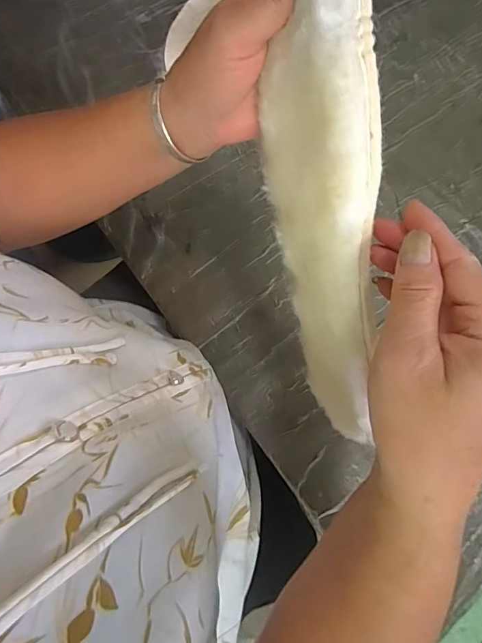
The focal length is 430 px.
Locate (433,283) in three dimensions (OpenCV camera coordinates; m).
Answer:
(0.089, -0.018, 0.190)

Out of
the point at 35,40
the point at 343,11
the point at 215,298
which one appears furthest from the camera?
the point at 35,40

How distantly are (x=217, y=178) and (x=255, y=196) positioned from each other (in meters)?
0.050

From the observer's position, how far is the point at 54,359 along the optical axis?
0.841ft

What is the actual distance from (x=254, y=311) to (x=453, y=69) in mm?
400

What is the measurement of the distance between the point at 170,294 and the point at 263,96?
26.2cm

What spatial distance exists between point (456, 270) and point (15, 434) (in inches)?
8.91

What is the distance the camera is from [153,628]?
0.715 ft

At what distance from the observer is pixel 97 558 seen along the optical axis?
0.224 m

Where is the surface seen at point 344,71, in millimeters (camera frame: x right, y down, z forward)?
(45, -109, 166)

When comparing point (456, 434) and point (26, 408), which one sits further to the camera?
point (26, 408)

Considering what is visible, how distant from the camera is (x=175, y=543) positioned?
0.250m

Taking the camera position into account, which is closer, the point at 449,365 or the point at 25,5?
the point at 449,365

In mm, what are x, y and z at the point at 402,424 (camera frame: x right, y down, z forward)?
(69, 41, 187)

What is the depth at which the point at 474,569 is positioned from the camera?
0.373 metres

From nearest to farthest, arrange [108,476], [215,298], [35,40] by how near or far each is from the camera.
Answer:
[108,476], [215,298], [35,40]

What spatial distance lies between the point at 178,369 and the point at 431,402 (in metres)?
0.190

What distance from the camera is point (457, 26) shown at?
487 millimetres

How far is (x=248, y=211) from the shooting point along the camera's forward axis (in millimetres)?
467

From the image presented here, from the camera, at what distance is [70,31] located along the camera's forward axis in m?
0.540

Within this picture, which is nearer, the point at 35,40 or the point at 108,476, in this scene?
the point at 108,476

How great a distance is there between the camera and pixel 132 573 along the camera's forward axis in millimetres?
229

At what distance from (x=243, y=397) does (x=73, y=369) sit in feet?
0.639
